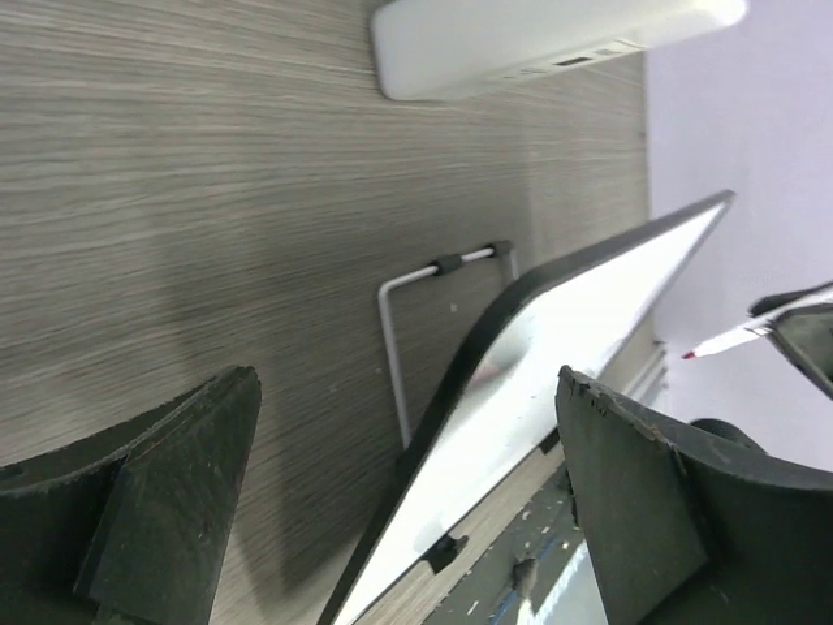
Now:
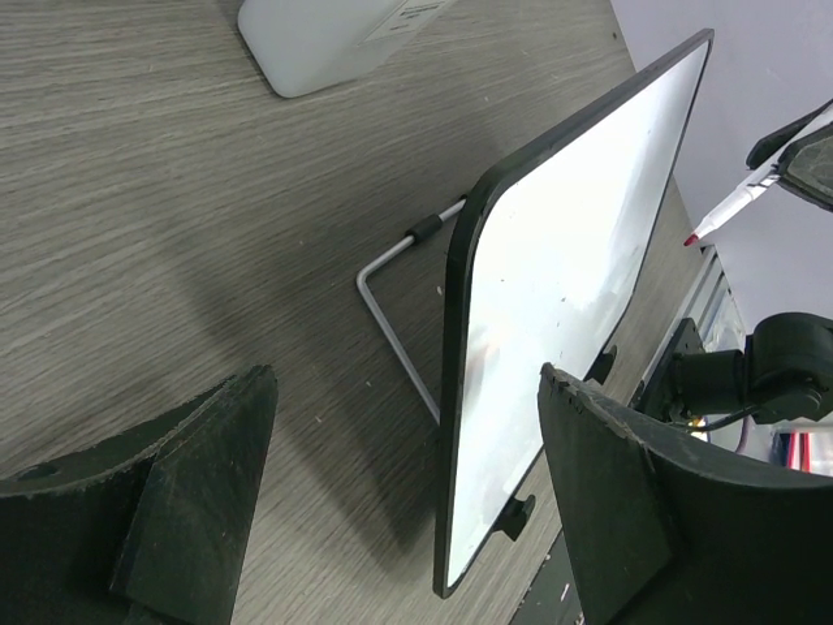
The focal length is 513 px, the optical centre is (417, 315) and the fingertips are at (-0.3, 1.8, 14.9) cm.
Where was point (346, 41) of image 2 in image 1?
[470, 74]
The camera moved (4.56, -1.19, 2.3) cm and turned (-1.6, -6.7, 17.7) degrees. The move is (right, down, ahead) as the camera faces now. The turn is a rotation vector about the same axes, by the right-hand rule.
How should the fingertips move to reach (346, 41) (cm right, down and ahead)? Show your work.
Same point in image 1: (470, 74)
Lens distortion: small
Corrected for the turn = (470, 74) rotated by (1.6, 6.7, -17.7) degrees = (451, 40)
Parallax in x = 451 − 346 = 105 px
Pixels from centre = 451 − 417 = 34 px
Depth = (focal length × move right − pixels from centre × move ahead) / parallax = (513 × 4.56 − 34 × 2.3) / 105 = (2339.28 − 78.2) / 105 = 2261.08 / 105 = 21.5 cm
Right of the camera = (x − centre x) × depth / focal length = (346 − 417) × 21.5 / 513 = -3.0 cm
Down from the camera = (y − centre y) × depth / focal length = (41 − 315) × 21.5 / 513 = -11.5 cm
From the fingertips = (right, down, depth) − fingertips = (-3.0, -11.5, 21.5) − (-0.3, 1.8, 14.9) = (-2.7, -13.3, 6.6) cm
If I closed now, would that point be between the fingertips? no
